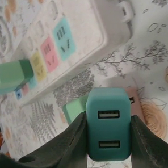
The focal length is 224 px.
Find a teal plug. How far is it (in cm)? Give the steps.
Location: (109, 126)
Edge pixels: (108, 87), (108, 160)
Apparent span = 160 - 87 = 73 px
Actual span ≈ 4.4 cm
Distance from the camera = focal length · actual span / apparent span = 224 · 4.4 / 73 = 13.5 cm
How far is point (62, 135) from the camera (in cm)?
10.2
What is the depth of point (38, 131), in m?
0.453
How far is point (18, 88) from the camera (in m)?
0.365
